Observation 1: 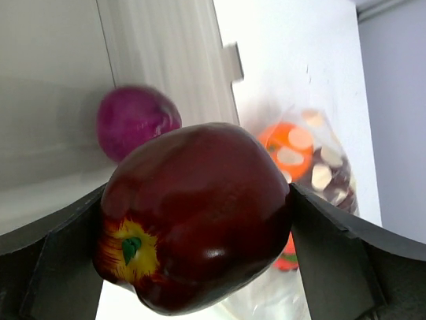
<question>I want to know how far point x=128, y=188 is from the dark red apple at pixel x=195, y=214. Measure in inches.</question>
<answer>1.0</answer>
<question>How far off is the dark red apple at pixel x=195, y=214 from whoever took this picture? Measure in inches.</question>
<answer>3.7</answer>
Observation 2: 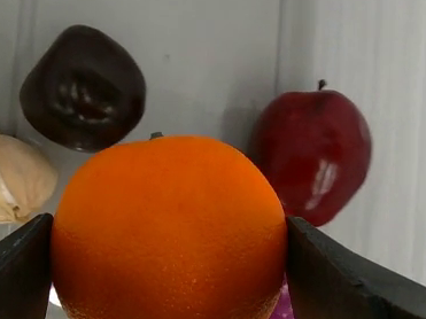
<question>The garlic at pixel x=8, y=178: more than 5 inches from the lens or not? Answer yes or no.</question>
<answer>yes</answer>
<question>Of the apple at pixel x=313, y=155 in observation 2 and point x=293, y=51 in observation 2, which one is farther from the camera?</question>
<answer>point x=293, y=51 in observation 2</answer>
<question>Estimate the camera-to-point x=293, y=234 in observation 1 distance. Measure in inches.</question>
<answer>5.5</answer>
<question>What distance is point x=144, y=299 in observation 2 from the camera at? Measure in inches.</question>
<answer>4.4</answer>
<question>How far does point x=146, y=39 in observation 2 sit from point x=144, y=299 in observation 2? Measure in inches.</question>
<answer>8.6</answer>
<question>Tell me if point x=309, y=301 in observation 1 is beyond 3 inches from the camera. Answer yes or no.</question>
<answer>yes</answer>
